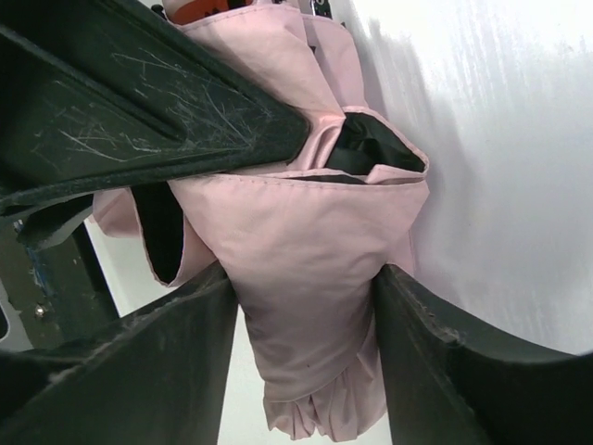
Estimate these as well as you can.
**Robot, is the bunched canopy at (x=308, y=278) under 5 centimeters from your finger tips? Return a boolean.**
True

